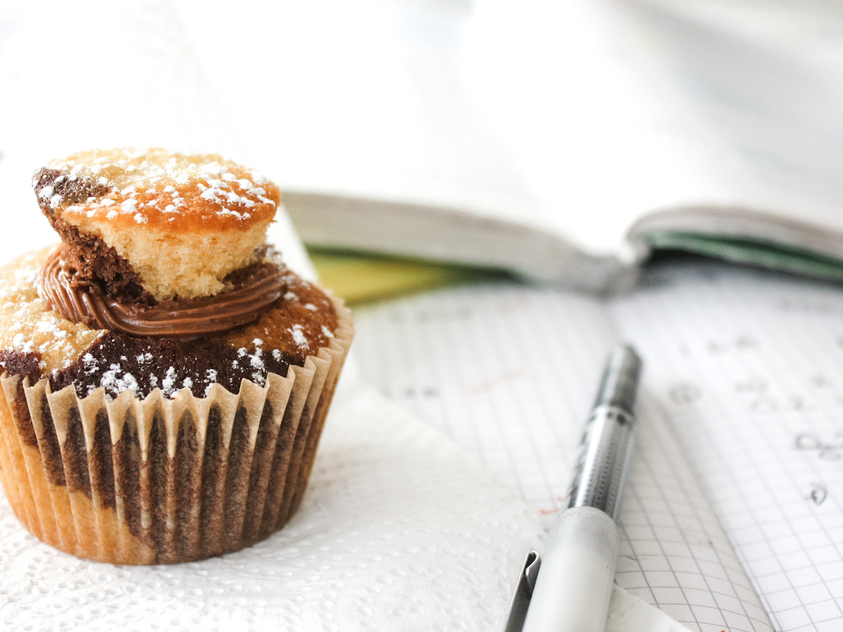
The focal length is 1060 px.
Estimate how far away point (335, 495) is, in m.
0.216
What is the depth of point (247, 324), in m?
0.198
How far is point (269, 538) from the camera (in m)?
0.206
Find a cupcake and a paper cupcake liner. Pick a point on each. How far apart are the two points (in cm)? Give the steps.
Cupcake: pixel (152, 362), depth ~ 18.7 cm
Paper cupcake liner: pixel (157, 460), depth ~ 19.3 cm
Gap across the image ~ 1.8 cm
Depth gap = 19.3 - 18.7 = 0.6 cm
Total distance = sqrt(gap across the image**2 + depth gap**2) = sqrt(1.8**2 + 0.6**2) = 1.9 cm
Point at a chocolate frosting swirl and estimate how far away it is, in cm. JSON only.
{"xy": [164, 311], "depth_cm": 19.0}
